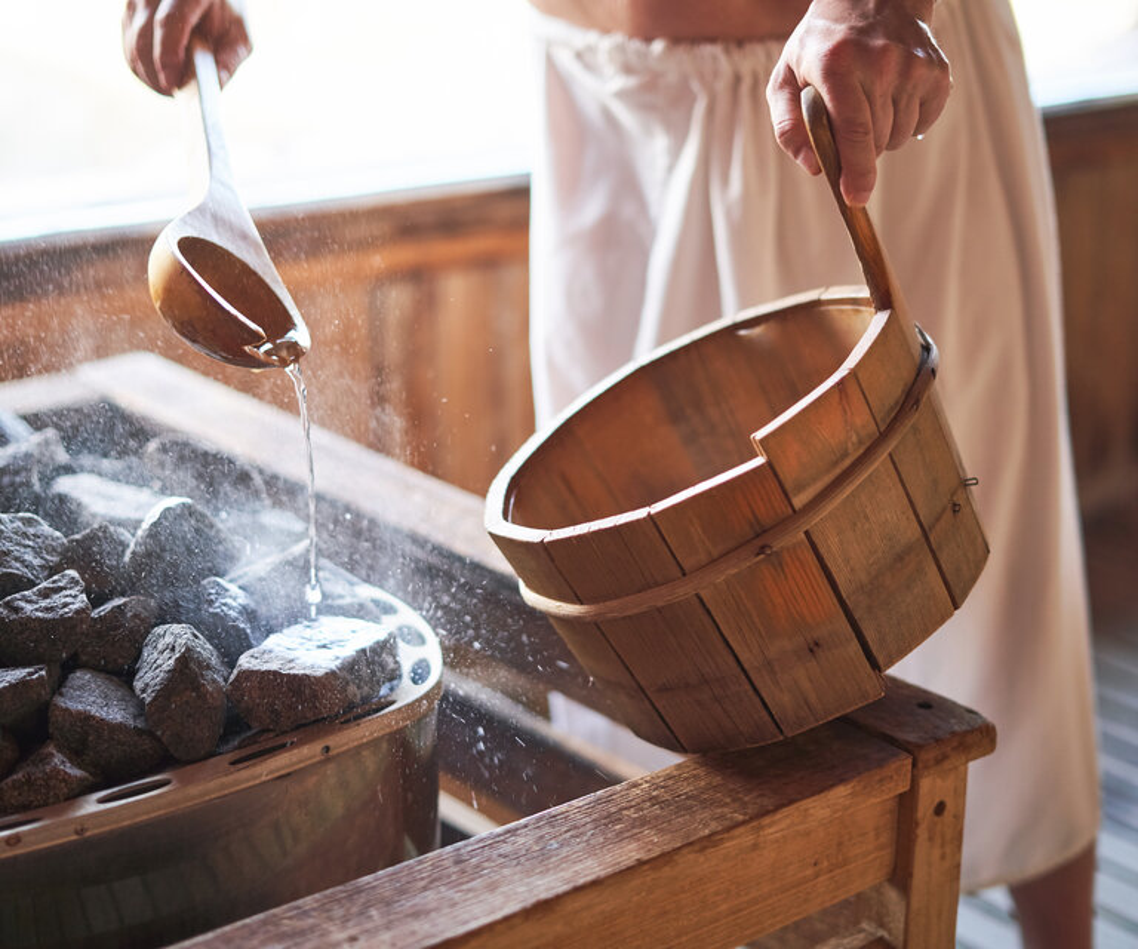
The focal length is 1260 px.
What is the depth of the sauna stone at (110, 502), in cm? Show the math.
Endpoints: (45, 498), (162, 498)
Physical span: about 9.2 cm
Span in the image = 162 - 45 = 117 px
Depth = focal length * physical span / span in the image = 1260 * 9.2 / 117 = 99.1 cm
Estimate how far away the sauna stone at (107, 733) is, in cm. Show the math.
Endpoints: (69, 673), (128, 780)
Physical span: about 7.2 cm
Span in the image = sqrt((128 - 69)^2 + (780 - 673)^2) = 122 px
Depth = focal length * physical span / span in the image = 1260 * 7.2 / 122 = 74.4 cm
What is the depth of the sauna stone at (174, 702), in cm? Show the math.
Endpoints: (179, 623), (179, 763)
Physical span: about 8.4 cm
Span in the image = 763 - 623 = 140 px
Depth = focal length * physical span / span in the image = 1260 * 8.4 / 140 = 75.6 cm
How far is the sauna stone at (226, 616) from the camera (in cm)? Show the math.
Endpoints: (201, 581), (255, 646)
Physical span: about 5.8 cm
Span in the image = sqrt((255 - 201)^2 + (646 - 581)^2) = 85 px
Depth = focal length * physical span / span in the image = 1260 * 5.8 / 85 = 86.0 cm
